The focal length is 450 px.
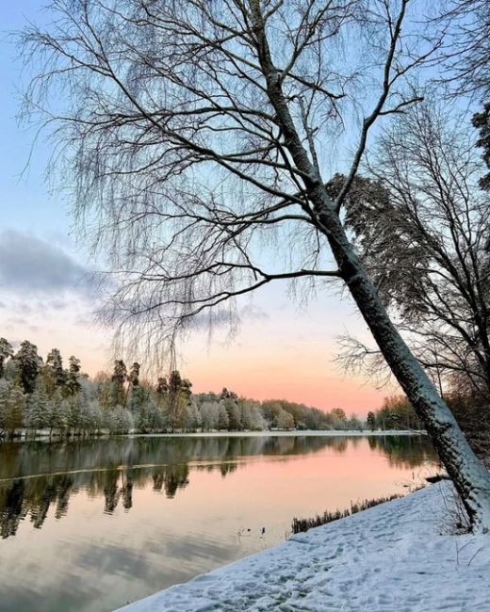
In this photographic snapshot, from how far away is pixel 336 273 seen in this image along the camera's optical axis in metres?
5.30

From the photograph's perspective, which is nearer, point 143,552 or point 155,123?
point 155,123

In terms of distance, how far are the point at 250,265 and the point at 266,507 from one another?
13337mm

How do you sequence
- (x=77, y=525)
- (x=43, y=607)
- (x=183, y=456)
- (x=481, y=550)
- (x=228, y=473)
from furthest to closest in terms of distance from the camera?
(x=183, y=456)
(x=228, y=473)
(x=77, y=525)
(x=43, y=607)
(x=481, y=550)

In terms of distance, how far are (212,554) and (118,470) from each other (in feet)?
50.7

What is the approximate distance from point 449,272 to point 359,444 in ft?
206

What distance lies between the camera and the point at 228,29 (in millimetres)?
5383

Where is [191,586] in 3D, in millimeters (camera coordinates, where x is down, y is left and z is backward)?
(2497, 474, -4023)

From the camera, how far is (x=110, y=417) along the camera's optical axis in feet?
213

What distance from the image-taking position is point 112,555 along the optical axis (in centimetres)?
1052

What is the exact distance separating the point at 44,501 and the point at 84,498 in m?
1.43

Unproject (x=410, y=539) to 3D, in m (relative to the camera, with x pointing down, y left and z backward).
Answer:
(2.70, -1.91, -5.21)

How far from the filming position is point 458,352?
964 centimetres

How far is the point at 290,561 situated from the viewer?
15.9 ft

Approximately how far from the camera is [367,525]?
7125 millimetres

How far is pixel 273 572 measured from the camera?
4.39m

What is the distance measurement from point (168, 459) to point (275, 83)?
30782 millimetres

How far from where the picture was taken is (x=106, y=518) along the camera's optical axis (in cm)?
1420

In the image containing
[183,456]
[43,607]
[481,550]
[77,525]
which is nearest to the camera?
[481,550]

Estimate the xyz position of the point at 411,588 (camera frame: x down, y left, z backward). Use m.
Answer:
(2.22, -1.30, -3.54)

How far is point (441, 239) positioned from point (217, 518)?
10999 mm

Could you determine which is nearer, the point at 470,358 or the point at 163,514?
the point at 470,358

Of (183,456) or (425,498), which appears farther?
(183,456)
